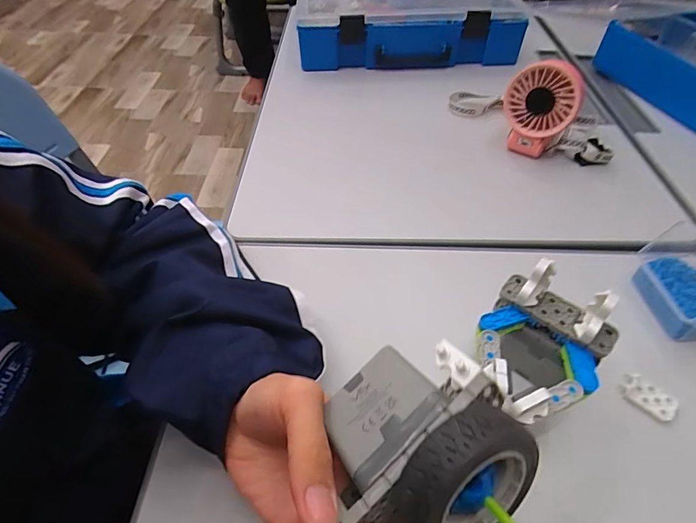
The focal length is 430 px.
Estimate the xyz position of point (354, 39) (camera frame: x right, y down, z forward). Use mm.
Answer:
(10, -352, 666)

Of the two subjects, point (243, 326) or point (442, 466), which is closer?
point (442, 466)

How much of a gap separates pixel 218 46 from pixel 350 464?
227.0cm

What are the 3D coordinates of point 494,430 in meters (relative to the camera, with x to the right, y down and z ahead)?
(0.054, 0.062, 0.159)

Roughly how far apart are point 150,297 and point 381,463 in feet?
0.66

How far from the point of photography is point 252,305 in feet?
1.00

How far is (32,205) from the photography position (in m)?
0.27

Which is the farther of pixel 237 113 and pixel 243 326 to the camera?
pixel 237 113

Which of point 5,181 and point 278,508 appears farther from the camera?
point 5,181

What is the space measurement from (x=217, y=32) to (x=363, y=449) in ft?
7.76

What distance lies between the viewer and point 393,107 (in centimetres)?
66.6

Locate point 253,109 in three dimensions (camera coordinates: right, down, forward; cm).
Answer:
(-39.5, -63.6, 175.5)

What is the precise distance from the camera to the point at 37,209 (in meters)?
0.27

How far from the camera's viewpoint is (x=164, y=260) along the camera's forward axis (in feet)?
1.06

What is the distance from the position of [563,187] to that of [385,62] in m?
0.35

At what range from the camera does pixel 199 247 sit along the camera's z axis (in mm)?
349

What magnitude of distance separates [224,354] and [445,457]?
15.5 cm

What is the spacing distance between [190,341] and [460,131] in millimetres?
465

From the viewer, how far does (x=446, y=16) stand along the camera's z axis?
620mm

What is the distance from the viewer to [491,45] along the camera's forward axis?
2.116ft

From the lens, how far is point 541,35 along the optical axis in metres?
0.77

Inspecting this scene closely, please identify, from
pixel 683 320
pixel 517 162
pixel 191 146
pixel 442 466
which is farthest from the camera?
pixel 191 146

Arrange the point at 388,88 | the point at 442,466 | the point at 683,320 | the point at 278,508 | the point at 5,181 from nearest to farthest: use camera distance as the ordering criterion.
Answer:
the point at 442,466
the point at 278,508
the point at 5,181
the point at 683,320
the point at 388,88
